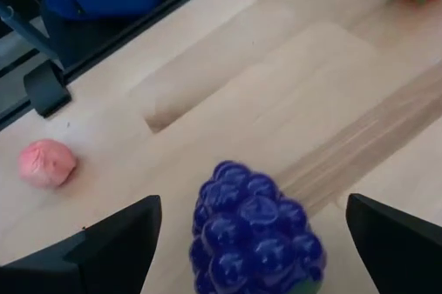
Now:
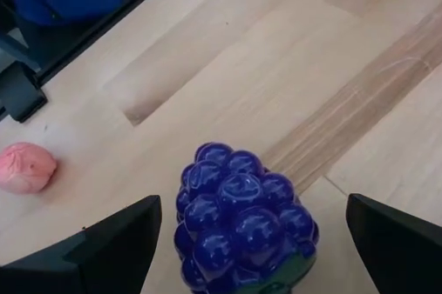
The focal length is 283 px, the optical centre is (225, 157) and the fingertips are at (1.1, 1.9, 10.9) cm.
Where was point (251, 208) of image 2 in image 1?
[267, 231]
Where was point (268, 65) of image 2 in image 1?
[289, 88]
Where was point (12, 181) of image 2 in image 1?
[35, 175]
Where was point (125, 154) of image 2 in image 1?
[143, 159]
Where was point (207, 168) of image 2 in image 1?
[227, 187]
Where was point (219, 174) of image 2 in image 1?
[238, 194]
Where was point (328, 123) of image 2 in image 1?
[344, 150]
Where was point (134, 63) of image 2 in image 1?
[160, 70]
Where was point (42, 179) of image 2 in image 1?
[62, 175]
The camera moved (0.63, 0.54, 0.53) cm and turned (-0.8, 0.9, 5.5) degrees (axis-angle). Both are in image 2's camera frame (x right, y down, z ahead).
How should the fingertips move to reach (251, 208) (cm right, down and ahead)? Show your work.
Same point in image 1: (267, 231)
Lens distortion: small
Corrected for the turn = (267, 231) rotated by (0.8, -0.9, -5.5) degrees = (269, 223)
Shift in x = 269 - 251 = 18 px
Pixels from centre = 269 - 225 = 44 px
Depth = (focal length * move right - pixels from centre * move ahead) / shift = (283 * 0.63 - 44 * 0.53) / 18 = (178.29 - 23.32) / 18 = 154.97 / 18 = 8.6 cm
Right of the camera = (x - centre x) * depth / focal length = (251 - 225) * 8.6 / 283 = 0.8 cm
Down from the camera = (y - centre y) * depth / focal length = (208 - 157) * 8.6 / 283 = 1.5 cm
From the fingertips = (right, down, depth) - fingertips = (0.8, 1.5, 8.6) - (1.1, 1.9, 10.9) = (-0.3, -0.4, -2.3) cm
Would the fingertips close on that exact spot? maybe
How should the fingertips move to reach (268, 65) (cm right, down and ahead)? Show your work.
Same point in image 1: (289, 88)
Lens distortion: small
Corrected for the turn = (289, 88) rotated by (0.8, -0.9, -5.5) degrees = (277, 78)
Shift in y = 78 - 65 = 13 px
Pixels from centre = 78 - 157 = -79 px
Depth = (focal length * move down - pixels from centre * move ahead) / shift = (283 * 0.54 - (-79) * 0.53) / 13 = (152.82 - (-41.87)) / 13 = 194.69 / 13 = 15.0 cm
Right of the camera = (x - centre x) * depth / focal length = (268 - 225) * 15.0 / 283 = 2.3 cm
Down from the camera = (y - centre y) * depth / focal length = (65 - 157) * 15.0 / 283 = -4.9 cm
From the fingertips = (right, down, depth) - fingertips = (2.3, -4.9, 15.0) - (1.1, 1.9, 10.9) = (1.2, -6.8, 4.1) cm
Would the fingertips close on that exact spot? no
